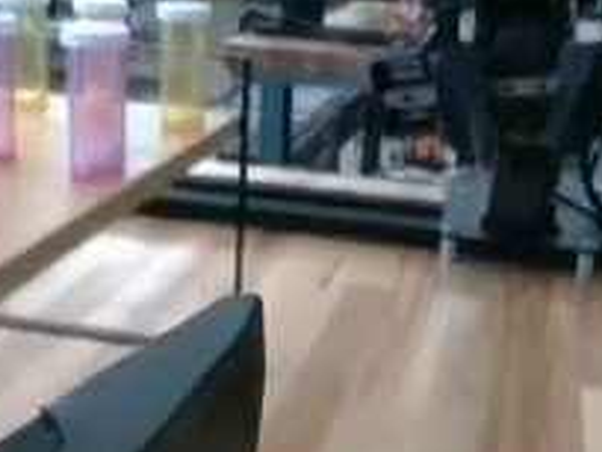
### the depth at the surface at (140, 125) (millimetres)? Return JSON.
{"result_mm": 493}

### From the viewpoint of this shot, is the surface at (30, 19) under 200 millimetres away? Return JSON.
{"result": false}

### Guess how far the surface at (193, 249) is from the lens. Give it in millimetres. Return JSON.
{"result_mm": 753}

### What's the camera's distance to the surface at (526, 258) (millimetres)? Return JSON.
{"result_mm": 729}

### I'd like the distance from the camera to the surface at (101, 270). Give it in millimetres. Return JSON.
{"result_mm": 705}

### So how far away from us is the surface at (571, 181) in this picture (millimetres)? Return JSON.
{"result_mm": 765}

